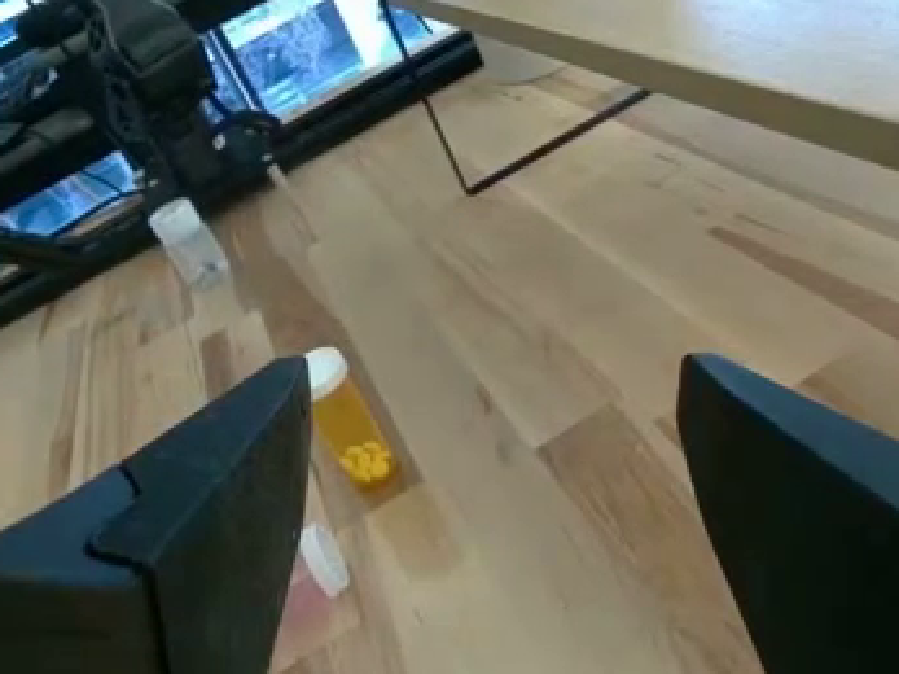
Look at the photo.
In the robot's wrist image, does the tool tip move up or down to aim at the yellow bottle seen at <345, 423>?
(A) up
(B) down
B
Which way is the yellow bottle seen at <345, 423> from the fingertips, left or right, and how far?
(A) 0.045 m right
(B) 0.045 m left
B
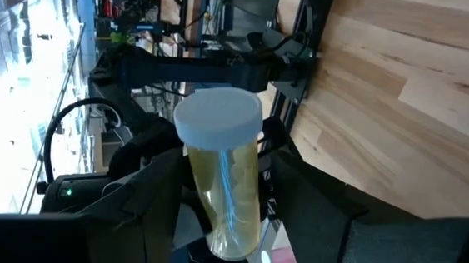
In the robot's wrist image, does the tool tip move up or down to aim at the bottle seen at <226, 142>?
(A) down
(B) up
B
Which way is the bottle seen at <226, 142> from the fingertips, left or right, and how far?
0.004 m left
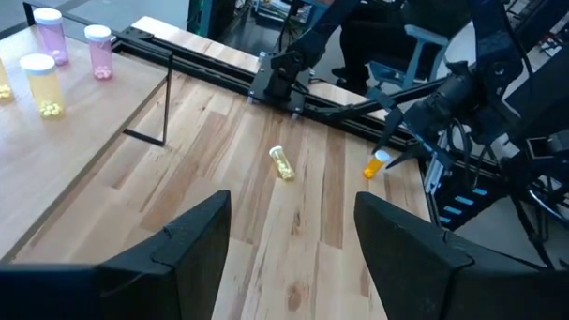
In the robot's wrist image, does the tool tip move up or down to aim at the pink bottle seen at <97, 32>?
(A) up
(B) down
A
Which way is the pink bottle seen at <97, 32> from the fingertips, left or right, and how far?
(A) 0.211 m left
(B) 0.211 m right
A
